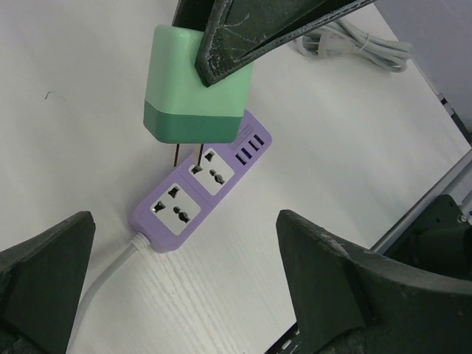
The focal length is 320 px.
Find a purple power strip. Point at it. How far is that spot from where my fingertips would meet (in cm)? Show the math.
Where the fingertips would meet: pixel (185, 218), depth ~ 14.9 cm
Purple power strip: pixel (240, 153), depth ~ 30.4 cm
Forward = object depth - fingertip depth = 30.4 - 14.9 = 15.5 cm
Right of the fingertips ~ 5.0 cm
Down from the fingertips ~ -4.2 cm
Straight-line distance = sqrt(forward**2 + right**2 + down**2) = sqrt(15.5**2 + 5.0**2 + (-4.2)**2) = 16.8 cm
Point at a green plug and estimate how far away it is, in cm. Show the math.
Pixel: (194, 112)
Opposite edges: (148, 81), (247, 95)
Size in pixels = sqrt((247 - 148)**2 + (95 - 81)**2) = 100 px
True size ~ 4.3 cm
Depth = focal length * true size / size in pixels = 320 * 4.3 / 100 = 13.8 cm
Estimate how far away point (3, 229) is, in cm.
25.0
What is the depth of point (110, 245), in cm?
27.4
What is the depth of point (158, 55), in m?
0.127
